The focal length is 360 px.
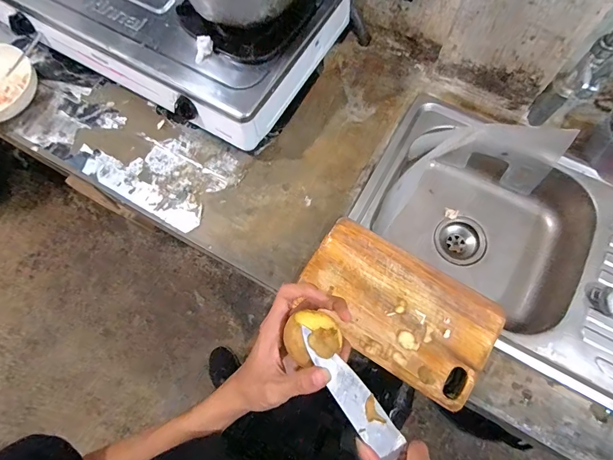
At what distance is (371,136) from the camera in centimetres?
69.6

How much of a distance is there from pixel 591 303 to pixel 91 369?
1.512m

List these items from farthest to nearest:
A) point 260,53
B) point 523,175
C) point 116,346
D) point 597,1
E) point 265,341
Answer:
point 116,346, point 523,175, point 260,53, point 597,1, point 265,341

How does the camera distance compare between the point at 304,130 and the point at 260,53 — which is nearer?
the point at 260,53

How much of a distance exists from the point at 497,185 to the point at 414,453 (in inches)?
23.77

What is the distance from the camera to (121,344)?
1367 mm

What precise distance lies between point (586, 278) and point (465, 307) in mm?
223

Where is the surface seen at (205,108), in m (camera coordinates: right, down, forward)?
(-0.177, -0.213, 0.635)

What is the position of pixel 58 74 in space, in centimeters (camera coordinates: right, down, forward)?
(-51.2, -32.2, 76.1)

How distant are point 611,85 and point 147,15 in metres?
0.847

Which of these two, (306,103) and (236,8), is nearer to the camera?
(236,8)

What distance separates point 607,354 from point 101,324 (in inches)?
60.03

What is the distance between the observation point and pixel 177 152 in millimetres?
713

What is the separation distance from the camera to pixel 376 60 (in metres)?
0.753

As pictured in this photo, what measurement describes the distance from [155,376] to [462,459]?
110.0 centimetres

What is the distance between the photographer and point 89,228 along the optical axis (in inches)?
58.17

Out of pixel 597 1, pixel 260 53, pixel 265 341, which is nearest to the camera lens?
pixel 265 341

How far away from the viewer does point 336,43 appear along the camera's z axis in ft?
2.499

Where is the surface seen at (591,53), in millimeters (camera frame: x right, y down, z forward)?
(384, -237, 463)

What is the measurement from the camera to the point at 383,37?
76.6 centimetres

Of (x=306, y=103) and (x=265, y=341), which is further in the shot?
(x=306, y=103)

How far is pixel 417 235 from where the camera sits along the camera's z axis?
76.4 cm

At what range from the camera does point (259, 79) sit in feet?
2.058
